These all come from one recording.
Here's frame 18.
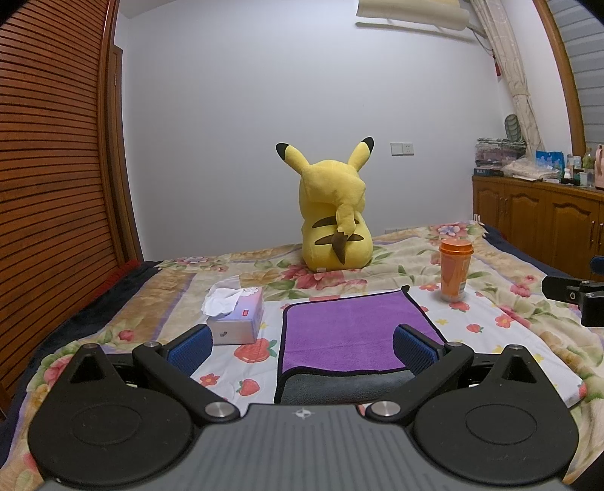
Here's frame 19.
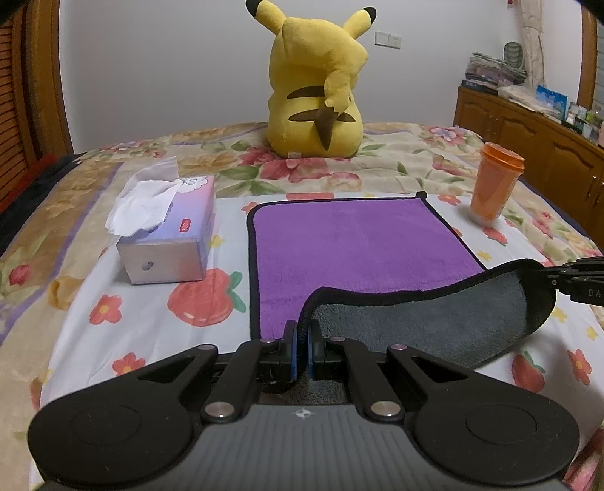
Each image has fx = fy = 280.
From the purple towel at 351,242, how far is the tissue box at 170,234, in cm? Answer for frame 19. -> ~21.3 centimetres.
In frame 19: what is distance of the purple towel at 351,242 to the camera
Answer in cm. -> ~34.9 centimetres.
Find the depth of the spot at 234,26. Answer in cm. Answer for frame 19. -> ~107.3 centimetres.
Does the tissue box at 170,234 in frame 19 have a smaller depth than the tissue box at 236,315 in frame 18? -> Yes.
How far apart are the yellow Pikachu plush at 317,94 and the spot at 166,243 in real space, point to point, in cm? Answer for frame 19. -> ~49.0 centimetres.
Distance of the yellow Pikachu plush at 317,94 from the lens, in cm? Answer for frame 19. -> ~54.9 centimetres.
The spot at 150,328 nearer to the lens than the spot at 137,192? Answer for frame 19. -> Yes.
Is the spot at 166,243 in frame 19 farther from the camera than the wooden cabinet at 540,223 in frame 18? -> No.
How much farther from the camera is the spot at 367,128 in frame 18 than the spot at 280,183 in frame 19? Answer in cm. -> 121.4 centimetres.
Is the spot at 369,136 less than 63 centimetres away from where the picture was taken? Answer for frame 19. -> No.
